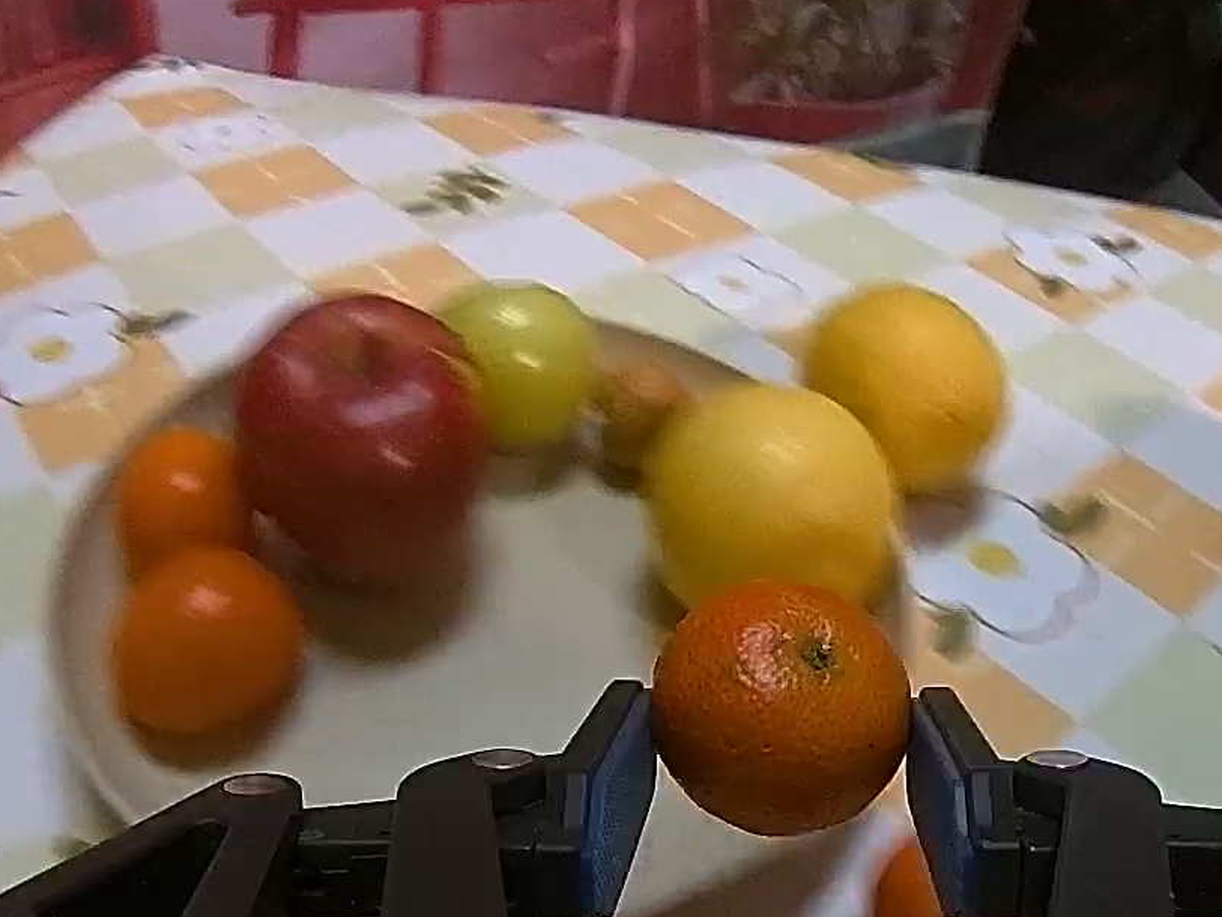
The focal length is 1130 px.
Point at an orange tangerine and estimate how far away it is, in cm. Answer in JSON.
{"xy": [780, 705], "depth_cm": 14.4}
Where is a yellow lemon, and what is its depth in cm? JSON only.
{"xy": [771, 493], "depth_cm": 23.2}
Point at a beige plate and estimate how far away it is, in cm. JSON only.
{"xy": [483, 708], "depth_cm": 23.4}
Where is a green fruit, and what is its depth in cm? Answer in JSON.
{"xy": [523, 363], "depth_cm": 27.9}
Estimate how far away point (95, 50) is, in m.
0.63
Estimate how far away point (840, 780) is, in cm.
14.5
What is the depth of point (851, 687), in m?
0.15
